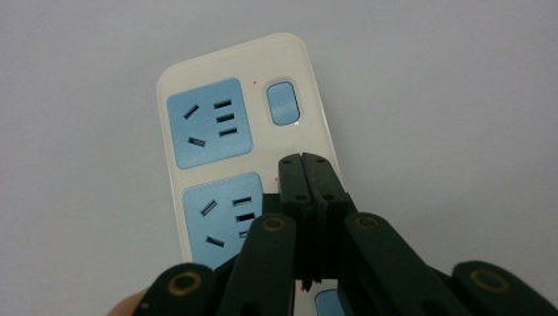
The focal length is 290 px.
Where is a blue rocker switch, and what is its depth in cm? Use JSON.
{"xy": [284, 103], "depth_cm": 12.0}
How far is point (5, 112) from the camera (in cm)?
17.6
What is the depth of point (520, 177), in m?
0.13
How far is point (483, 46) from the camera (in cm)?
13.9
